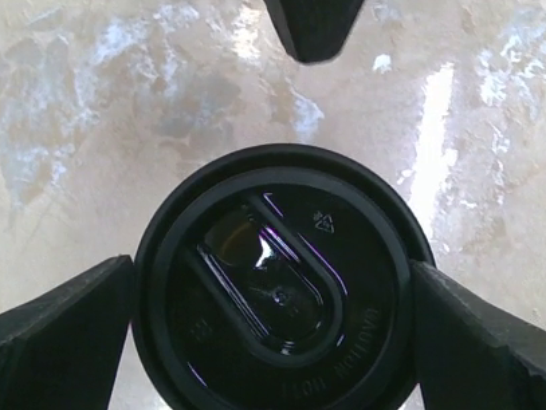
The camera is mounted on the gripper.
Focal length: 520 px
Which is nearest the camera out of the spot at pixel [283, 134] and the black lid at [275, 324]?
The black lid at [275, 324]
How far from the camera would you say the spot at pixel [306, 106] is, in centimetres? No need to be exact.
25 centimetres
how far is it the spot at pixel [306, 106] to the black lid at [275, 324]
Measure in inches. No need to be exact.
5 inches
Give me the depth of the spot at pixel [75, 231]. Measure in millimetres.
249 millimetres
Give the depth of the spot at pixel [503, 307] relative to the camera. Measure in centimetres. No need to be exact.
24 centimetres
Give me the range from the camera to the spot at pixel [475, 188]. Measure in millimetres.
248 millimetres
